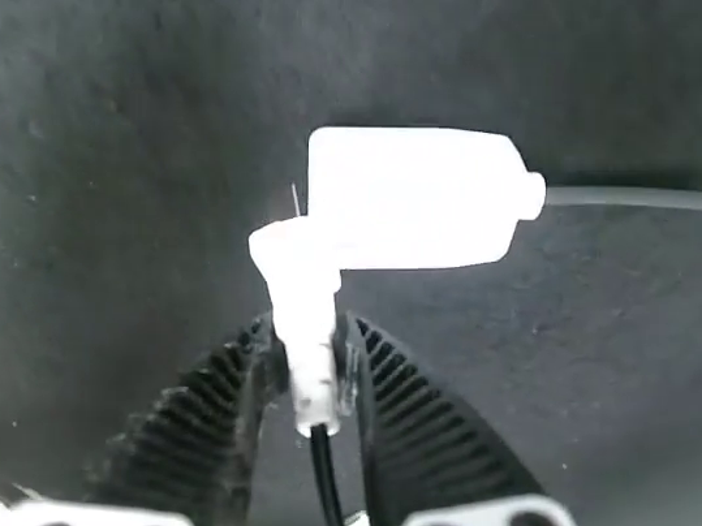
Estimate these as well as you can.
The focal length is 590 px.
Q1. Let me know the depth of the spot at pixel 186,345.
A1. around 7.7 inches

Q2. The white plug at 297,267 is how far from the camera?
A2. around 4.5 inches

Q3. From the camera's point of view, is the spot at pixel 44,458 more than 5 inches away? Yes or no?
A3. yes

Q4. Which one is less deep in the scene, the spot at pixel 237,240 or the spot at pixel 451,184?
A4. the spot at pixel 451,184

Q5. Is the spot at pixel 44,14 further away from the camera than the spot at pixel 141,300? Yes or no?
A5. no

